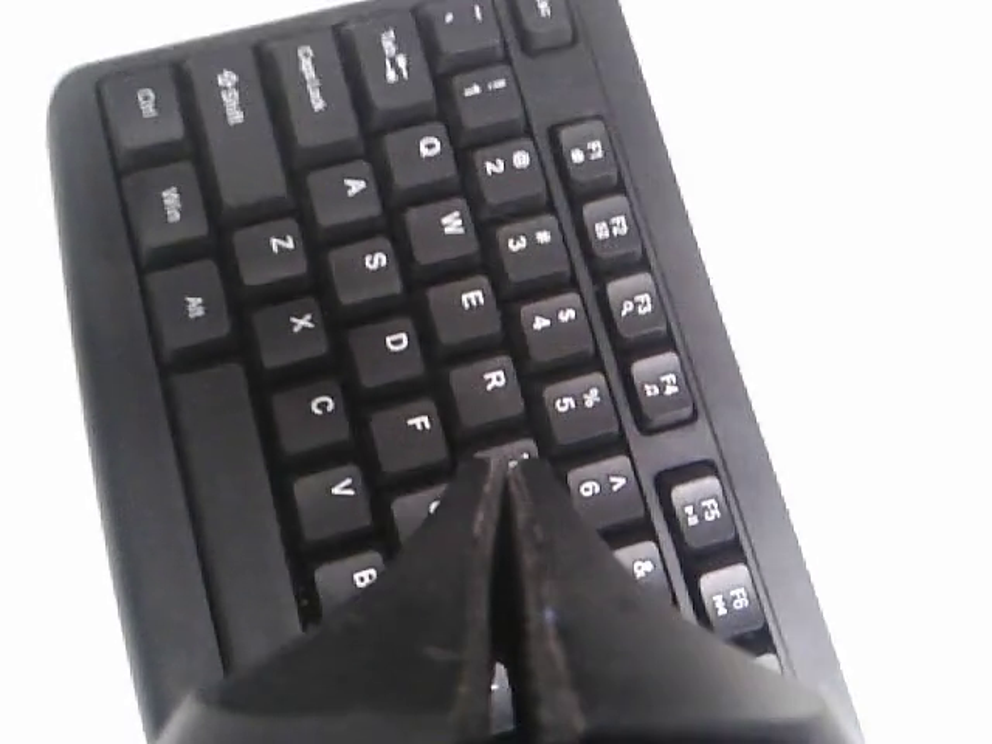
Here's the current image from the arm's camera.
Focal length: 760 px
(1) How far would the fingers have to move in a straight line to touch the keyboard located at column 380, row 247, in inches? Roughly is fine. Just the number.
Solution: 3
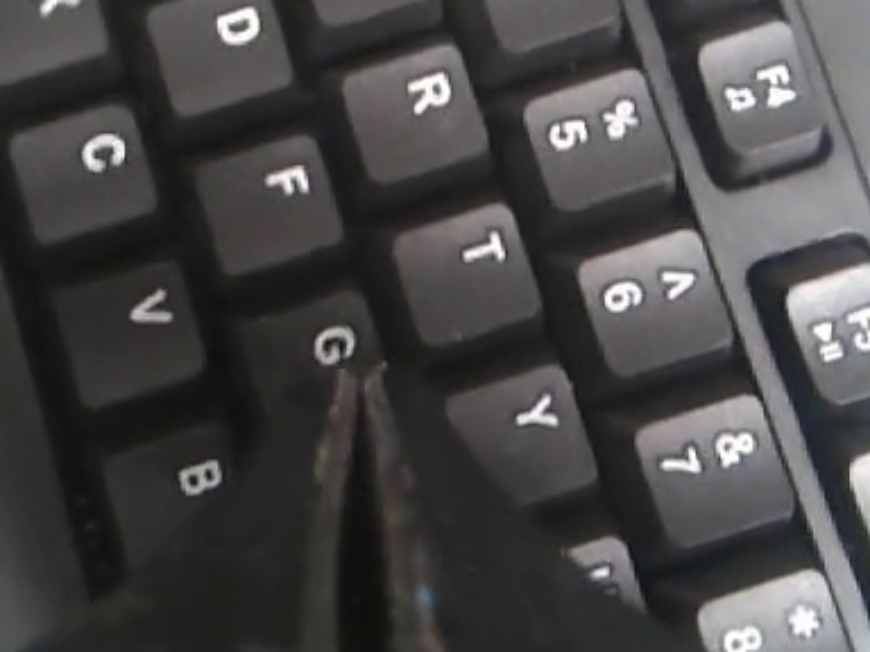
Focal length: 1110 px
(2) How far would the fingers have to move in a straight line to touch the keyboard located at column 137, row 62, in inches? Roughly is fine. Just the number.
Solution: 2
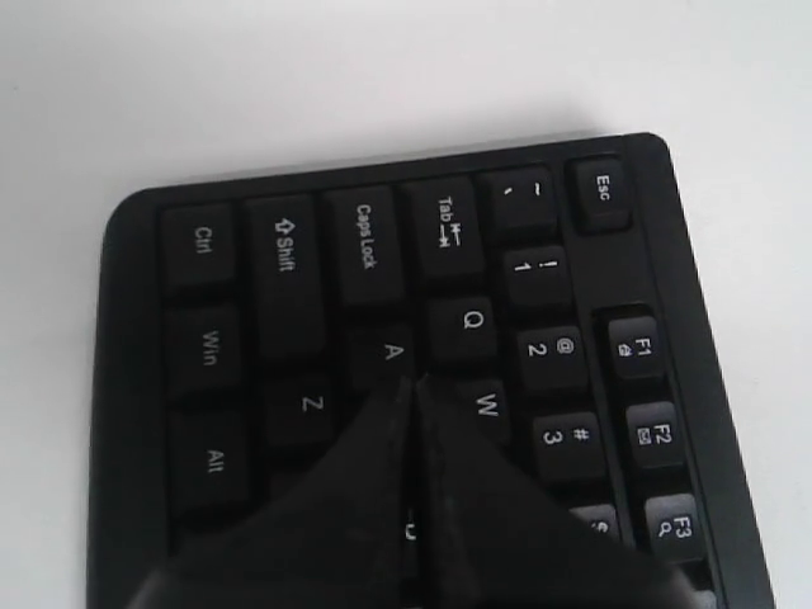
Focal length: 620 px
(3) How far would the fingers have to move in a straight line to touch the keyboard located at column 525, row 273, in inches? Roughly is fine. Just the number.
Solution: 2
